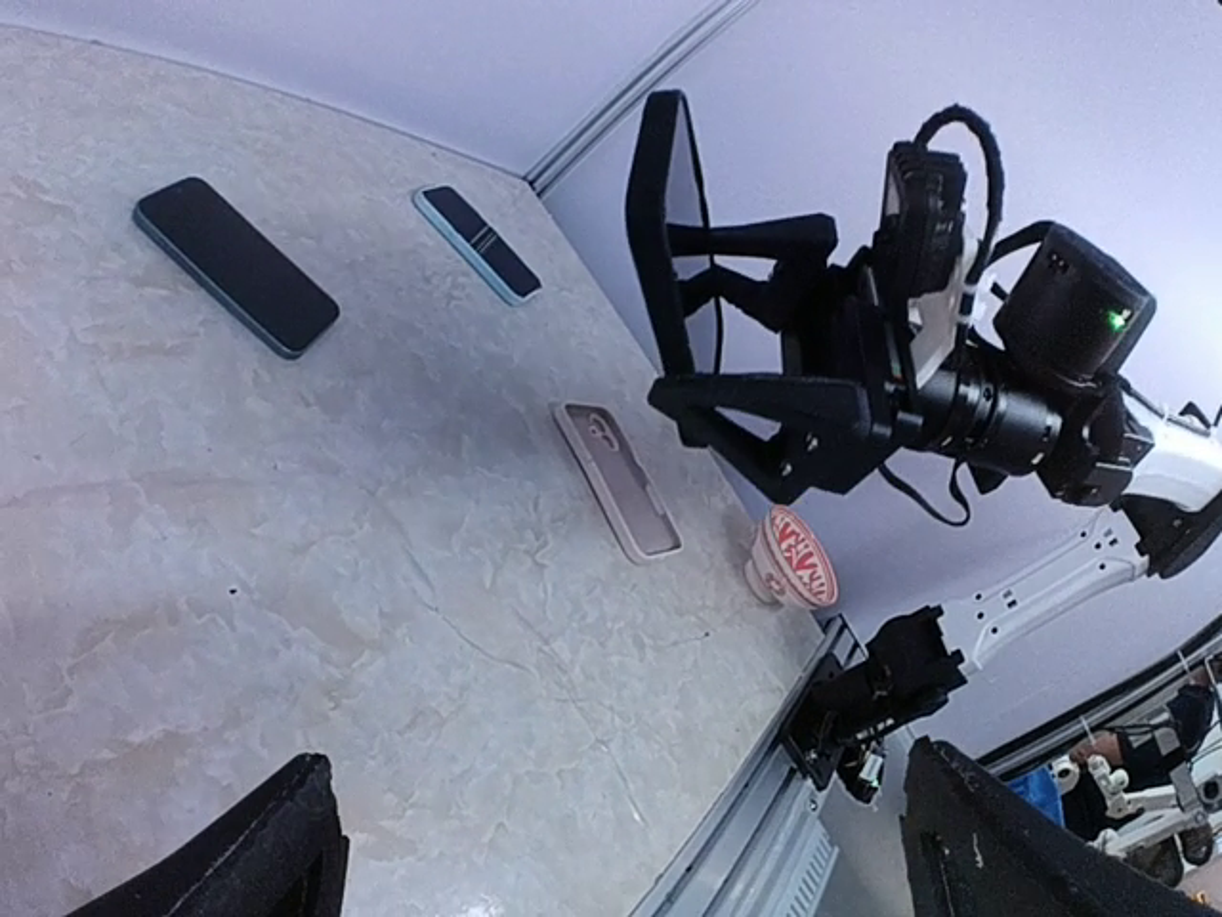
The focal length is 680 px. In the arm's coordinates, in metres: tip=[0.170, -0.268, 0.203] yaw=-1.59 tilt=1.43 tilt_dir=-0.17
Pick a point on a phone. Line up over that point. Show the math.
Phone: pixel (197, 228)
Spot straight below the gripper: (231, 906)
Gap right in the picture: about -0.178 m
Gap up in the picture: about 0.319 m
Picture right, in the arm's axes = (cos(yaw), sin(yaw)) = (cos(-1.59), sin(-1.59)) = (-0.019, -1.000)
Picture up, in the arm's axes = (-sin(yaw), cos(yaw)) = (1.000, -0.019)
Move = gap right * picture right + gap up * picture up = -0.178 * (-0.019, -1.000) + 0.319 * (1.000, -0.019) = (0.322, 0.172) m
Target = tip + move = (0.170, -0.268) + (0.322, 0.172) = (0.492, -0.096) m
Length of the move = sqrt(0.322^2 + 0.172^2) = 0.365 m
Lined up to begin with (within 0.02 m)? 0.365 >= 0.02, so no
